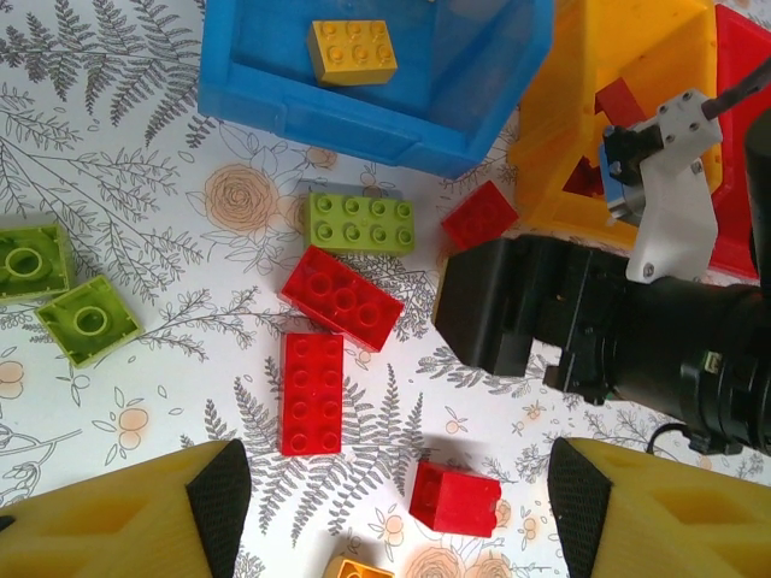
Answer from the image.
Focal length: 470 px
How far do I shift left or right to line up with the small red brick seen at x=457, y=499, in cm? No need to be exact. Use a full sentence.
To line the gripper up with the small red brick seen at x=457, y=499, it needs to move 4 cm to the right.
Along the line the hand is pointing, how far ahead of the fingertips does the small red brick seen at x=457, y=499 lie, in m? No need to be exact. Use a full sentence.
Looking down the gripper's axis, the fingertips are behind the small red brick seen at x=457, y=499 by 0.11 m.
